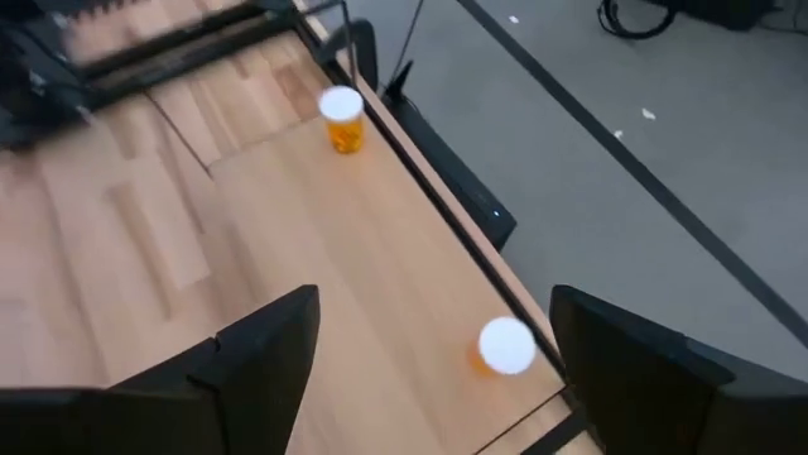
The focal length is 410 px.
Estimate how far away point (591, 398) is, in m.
0.088
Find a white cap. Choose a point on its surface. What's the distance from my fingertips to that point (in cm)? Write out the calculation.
Where the fingertips would meet: pixel (439, 300), depth ≈ 10.9 cm
White cap: pixel (506, 336), depth ≈ 32.9 cm
Forward = object depth − fingertip depth = 32.9 − 10.9 = 22.0 cm
Right of the fingertips ≈ 7.6 cm
Down from the fingertips ≈ 6.7 cm
Total distance = √(forward² + right² + down²) = √(22.0² + 7.6² + 6.7²) = 24.2 cm
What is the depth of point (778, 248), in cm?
142.7
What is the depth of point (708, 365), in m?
0.064
